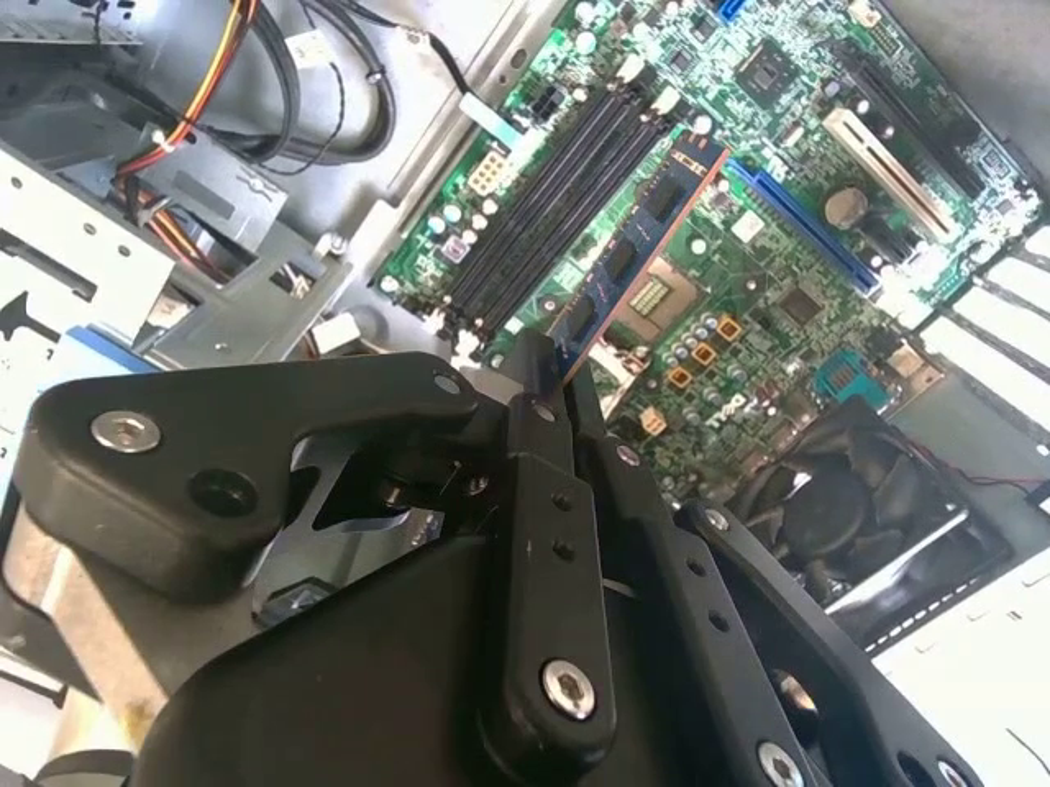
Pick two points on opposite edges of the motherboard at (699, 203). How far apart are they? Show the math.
Physical size ~ 25.1 cm
Edge pixels: (522, 77), (940, 374)
Size in pixels = sqrt((940 - 522)**2 + (374 - 77)**2) = 513 px
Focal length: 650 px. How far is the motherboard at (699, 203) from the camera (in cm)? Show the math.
Depth = focal length * physical size / size in pixels = 650 * 25.1 / 513 = 31.8 cm
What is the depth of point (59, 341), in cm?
18.9
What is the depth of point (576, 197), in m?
0.313
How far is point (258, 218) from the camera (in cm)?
28.1
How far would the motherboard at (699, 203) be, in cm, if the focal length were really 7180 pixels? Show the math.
Depth = focal length * physical size / size in pixels = 7180 * 25.1 / 513 = 351.3 cm
